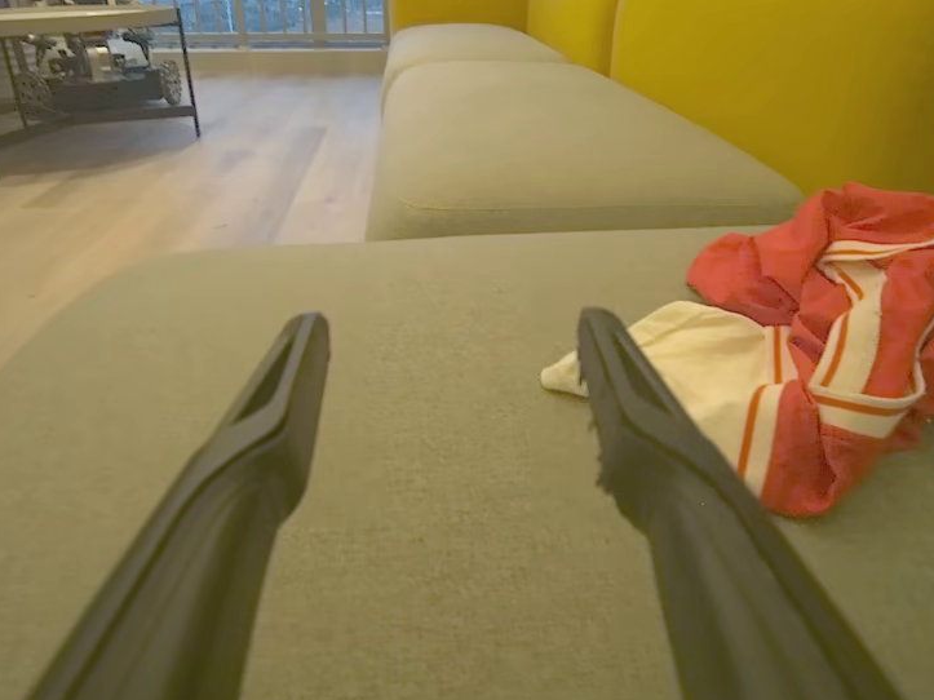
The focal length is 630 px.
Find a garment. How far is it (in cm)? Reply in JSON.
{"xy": [881, 301], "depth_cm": 30.3}
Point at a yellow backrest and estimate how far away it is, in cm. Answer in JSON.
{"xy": [904, 45], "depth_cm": 68.8}
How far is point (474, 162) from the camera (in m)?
0.810
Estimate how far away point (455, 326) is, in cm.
39.9
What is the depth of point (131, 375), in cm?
36.7
